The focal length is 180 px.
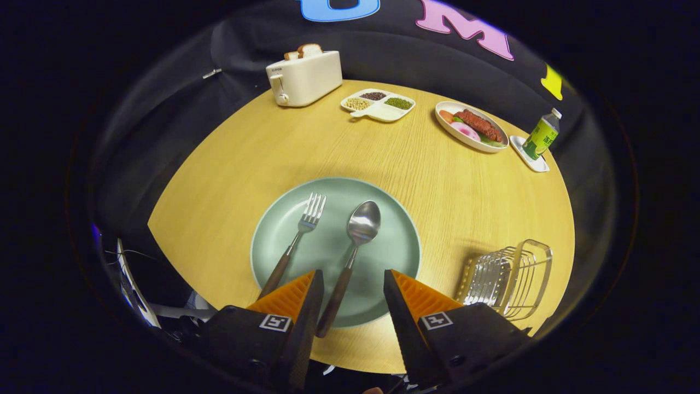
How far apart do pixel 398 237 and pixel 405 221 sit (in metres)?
0.024

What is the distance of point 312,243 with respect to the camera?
222 millimetres

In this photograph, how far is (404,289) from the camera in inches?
4.30

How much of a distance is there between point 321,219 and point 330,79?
476 mm

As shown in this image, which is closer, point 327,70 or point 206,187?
point 206,187

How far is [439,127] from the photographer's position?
34.6 cm

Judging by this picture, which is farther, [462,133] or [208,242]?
[462,133]

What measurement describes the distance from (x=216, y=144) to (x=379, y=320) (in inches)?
23.27

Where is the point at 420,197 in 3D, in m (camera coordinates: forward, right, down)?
(0.255, 0.099, -0.012)

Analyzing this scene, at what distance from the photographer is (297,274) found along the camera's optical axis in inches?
7.90

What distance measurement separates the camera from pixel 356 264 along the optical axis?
0.207m

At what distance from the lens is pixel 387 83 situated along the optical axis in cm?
48.7

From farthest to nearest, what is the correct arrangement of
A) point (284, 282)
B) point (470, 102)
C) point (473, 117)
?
1. point (470, 102)
2. point (473, 117)
3. point (284, 282)

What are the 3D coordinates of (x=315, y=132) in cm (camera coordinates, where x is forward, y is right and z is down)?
(34.4, -8.3, -17.2)

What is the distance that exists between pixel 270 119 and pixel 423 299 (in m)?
0.533

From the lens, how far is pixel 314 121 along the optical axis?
0.368m

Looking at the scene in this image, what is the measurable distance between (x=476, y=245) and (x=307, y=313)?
242 millimetres

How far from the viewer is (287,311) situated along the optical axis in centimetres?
8.0

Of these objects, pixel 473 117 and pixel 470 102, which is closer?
pixel 473 117

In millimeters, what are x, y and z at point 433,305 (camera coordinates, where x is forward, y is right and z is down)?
(84, 47, 69)

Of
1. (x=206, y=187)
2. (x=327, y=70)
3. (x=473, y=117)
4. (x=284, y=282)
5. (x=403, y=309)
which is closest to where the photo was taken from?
(x=403, y=309)

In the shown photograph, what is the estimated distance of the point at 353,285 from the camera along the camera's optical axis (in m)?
0.194

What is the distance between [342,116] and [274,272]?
0.381 meters
